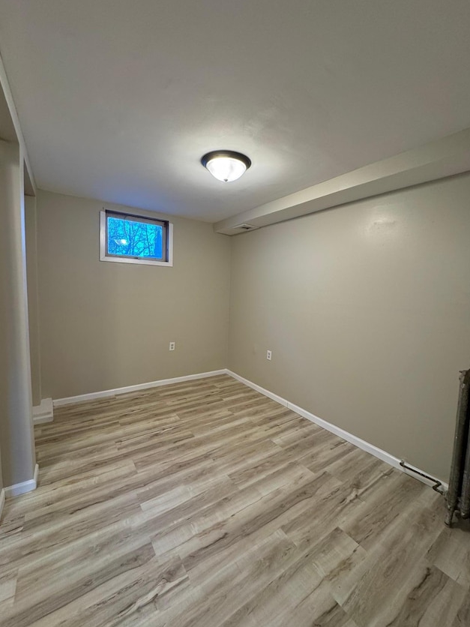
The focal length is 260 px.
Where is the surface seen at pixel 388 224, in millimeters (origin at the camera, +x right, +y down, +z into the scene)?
(1283, -746, 2143)

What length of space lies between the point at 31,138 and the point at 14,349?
4.57ft

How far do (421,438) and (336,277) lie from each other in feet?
4.91

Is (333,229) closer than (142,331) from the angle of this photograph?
Yes

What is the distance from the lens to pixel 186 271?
3676 mm

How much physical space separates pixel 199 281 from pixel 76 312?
1.63 meters

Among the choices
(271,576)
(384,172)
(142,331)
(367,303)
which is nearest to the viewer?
(271,576)

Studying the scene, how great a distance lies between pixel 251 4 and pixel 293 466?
2.62m

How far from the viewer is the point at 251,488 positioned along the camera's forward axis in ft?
6.02

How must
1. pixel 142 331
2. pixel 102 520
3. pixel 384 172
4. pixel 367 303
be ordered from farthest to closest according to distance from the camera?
pixel 142 331 > pixel 367 303 > pixel 384 172 > pixel 102 520

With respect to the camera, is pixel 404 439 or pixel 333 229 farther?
pixel 333 229

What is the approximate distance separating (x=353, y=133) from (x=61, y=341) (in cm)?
332

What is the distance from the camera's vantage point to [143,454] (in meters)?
2.16

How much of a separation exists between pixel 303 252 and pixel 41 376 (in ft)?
10.6

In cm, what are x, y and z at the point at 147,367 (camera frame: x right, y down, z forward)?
(-120, 73, 349)

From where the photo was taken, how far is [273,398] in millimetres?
3320

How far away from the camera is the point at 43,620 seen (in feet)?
3.52

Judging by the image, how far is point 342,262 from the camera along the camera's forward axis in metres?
2.49

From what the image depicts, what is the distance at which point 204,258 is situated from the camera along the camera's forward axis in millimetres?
3819

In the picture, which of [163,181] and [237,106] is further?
[163,181]

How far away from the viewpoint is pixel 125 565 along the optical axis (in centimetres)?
130

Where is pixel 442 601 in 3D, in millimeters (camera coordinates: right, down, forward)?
(965, 1335, 1203)

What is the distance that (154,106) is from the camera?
4.43 feet
